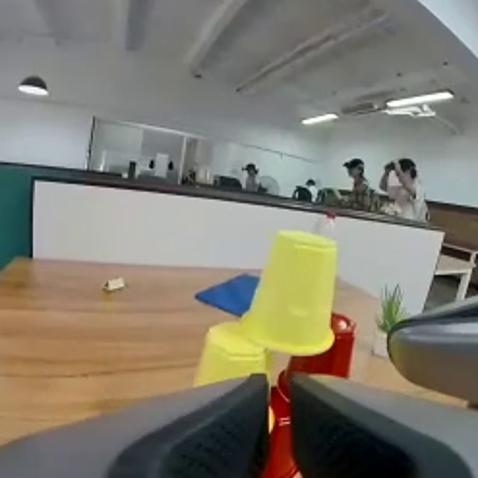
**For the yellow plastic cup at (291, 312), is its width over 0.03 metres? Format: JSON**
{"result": true}

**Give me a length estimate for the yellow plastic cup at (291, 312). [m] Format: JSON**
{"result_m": 0.082}

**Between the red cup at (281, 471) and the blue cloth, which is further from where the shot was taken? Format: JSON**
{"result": "blue cloth"}

